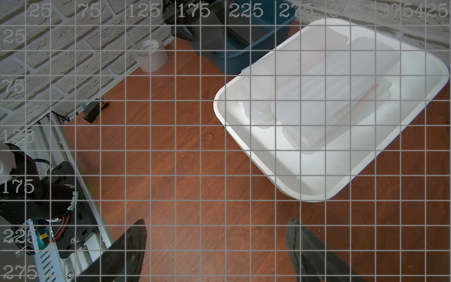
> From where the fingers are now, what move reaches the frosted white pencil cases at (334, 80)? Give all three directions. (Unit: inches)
Right: 7.5 inches, up: 2.0 inches, forward: 8.3 inches
